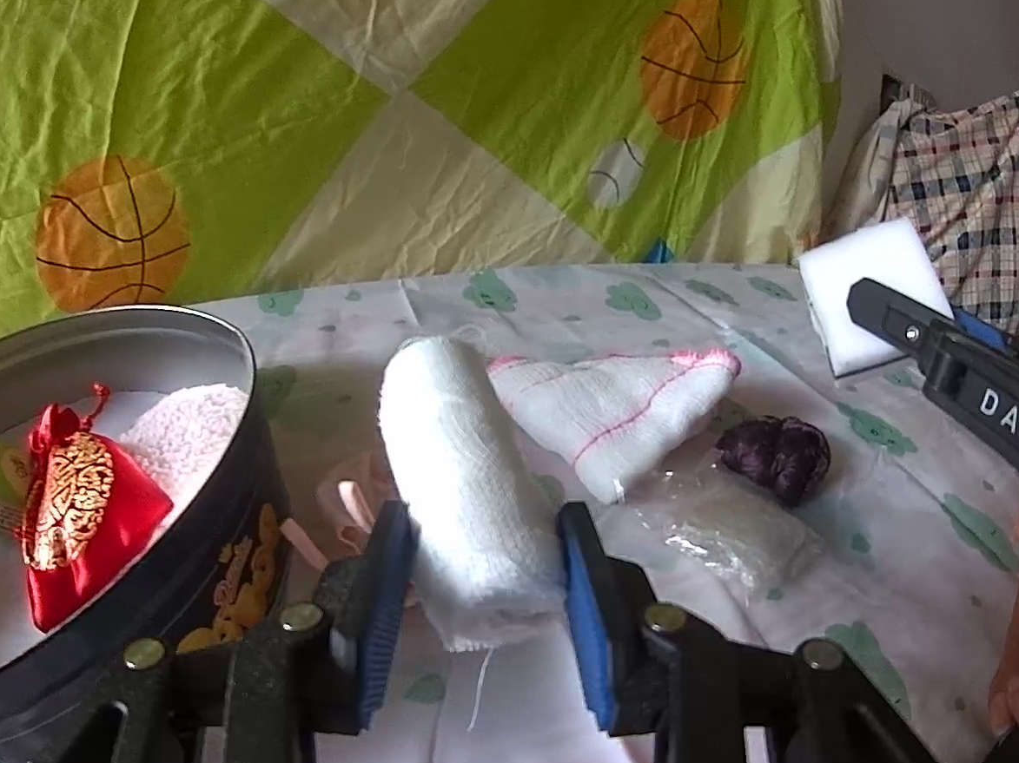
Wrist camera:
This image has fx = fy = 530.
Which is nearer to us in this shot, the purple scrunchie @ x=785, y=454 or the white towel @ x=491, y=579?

the white towel

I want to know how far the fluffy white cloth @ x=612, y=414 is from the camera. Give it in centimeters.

24.6 cm

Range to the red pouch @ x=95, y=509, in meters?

0.160 m

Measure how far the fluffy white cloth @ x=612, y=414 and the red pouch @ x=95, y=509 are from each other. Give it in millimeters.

229 mm

